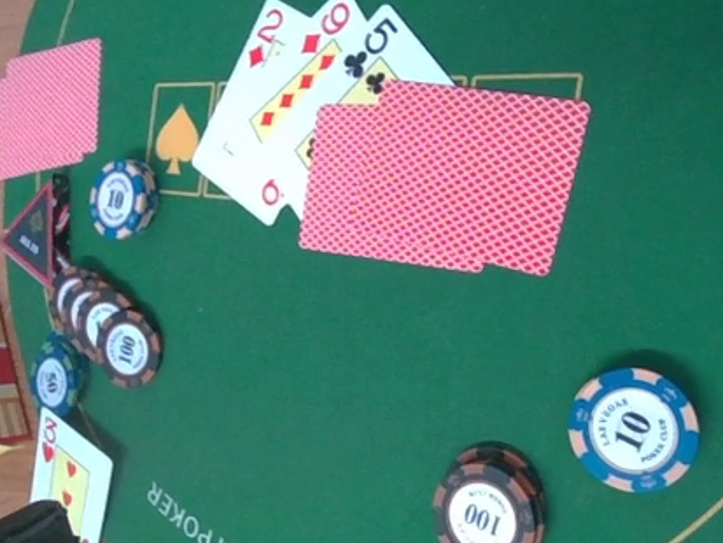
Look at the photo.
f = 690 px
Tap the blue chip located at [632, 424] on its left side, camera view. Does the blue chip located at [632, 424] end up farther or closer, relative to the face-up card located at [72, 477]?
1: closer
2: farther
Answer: 2
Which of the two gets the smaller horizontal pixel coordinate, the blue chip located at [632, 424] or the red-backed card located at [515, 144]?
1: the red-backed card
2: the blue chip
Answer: 1
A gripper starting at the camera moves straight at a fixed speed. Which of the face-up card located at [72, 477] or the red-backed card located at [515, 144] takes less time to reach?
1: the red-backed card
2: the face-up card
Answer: 1
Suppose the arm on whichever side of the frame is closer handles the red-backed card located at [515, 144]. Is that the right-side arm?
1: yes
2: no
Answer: 1
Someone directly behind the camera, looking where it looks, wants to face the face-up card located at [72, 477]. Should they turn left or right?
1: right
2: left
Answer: 2
